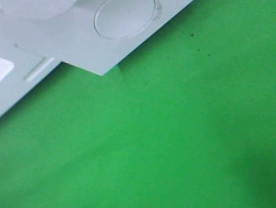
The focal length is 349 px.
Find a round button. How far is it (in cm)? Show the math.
Location: (124, 13)
Endpoints: (95, 15), (154, 15)
Apparent size = 154 − 95 = 59 px
True size ≈ 3.2 cm
Depth = focal length × true size / apparent size = 349 × 3.2 / 59 = 18.9 cm
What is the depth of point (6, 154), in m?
0.31
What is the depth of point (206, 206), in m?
0.20
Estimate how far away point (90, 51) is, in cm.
20.2
